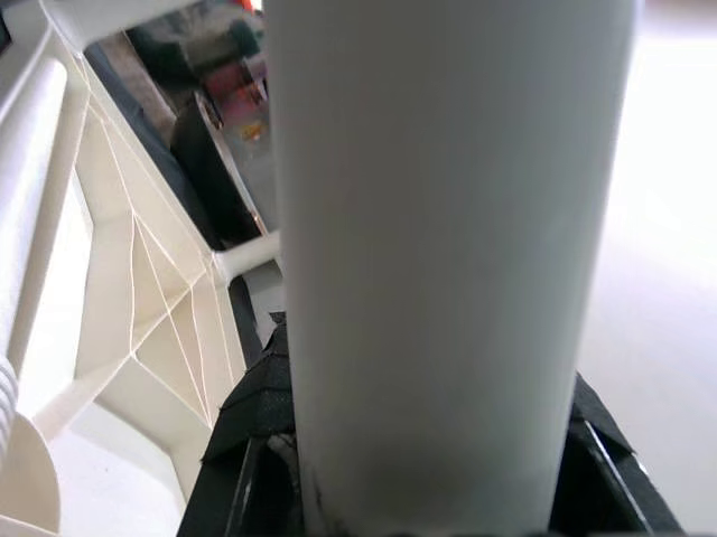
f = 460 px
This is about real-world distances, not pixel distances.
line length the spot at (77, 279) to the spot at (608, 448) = 32.9 cm
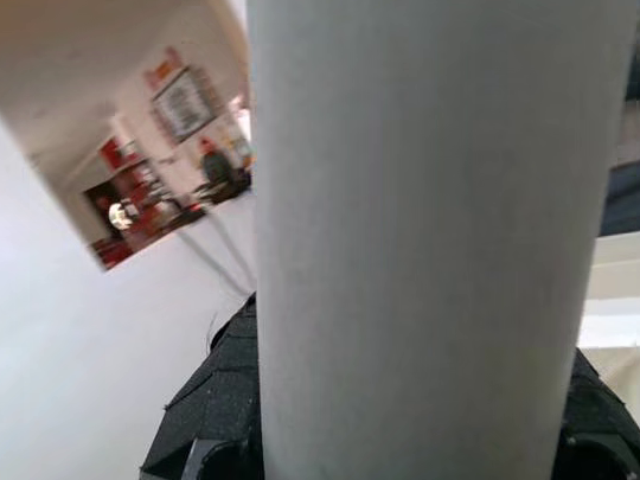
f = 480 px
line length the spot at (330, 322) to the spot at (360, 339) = 0.4 cm
